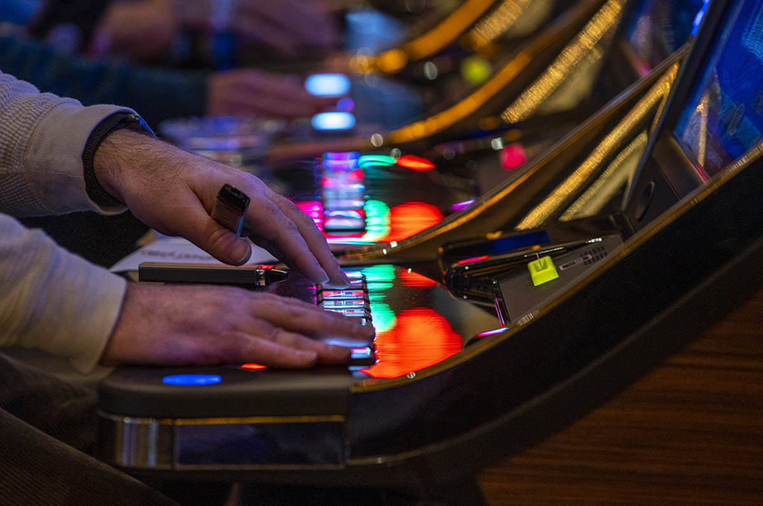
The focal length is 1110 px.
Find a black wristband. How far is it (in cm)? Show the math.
Location: (94, 145)
Endpoints: (90, 198), (123, 110)
Size in pixels = sqrt((123 - 90)^2 + (198 - 110)^2) = 94 px
Real size: about 6.0 cm
Distance from the camera = focal length * real size / size in pixels = 1110 * 6.0 / 94 = 70.9 cm
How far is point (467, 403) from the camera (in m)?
0.578
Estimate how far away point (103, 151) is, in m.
0.700
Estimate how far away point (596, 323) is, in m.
0.579
